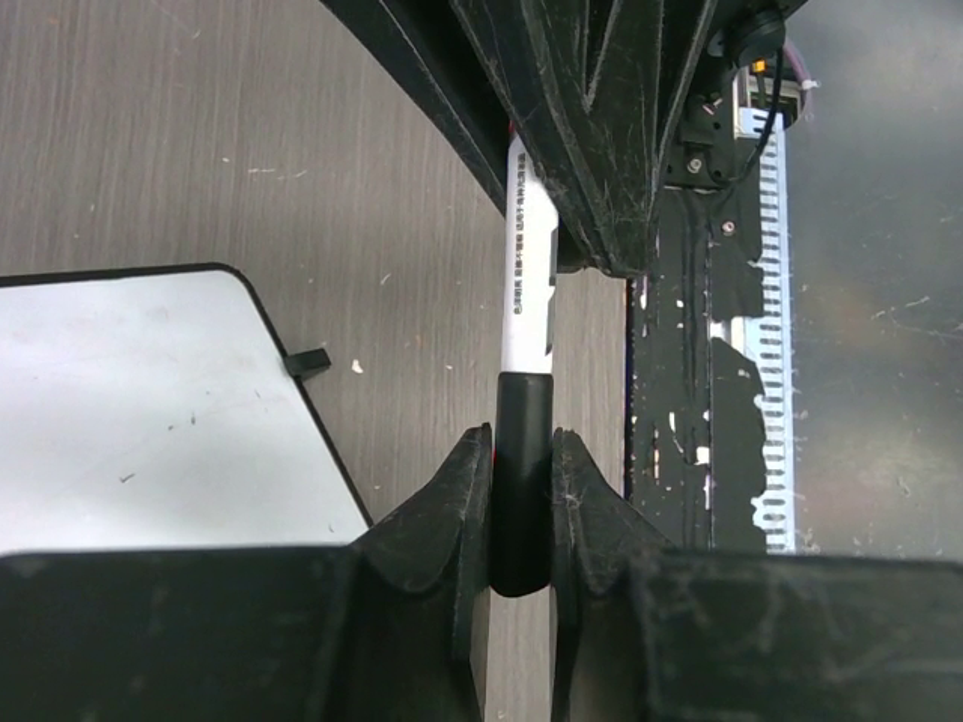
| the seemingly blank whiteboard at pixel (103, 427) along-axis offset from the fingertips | 9.1 cm |
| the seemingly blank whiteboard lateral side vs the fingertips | Left |
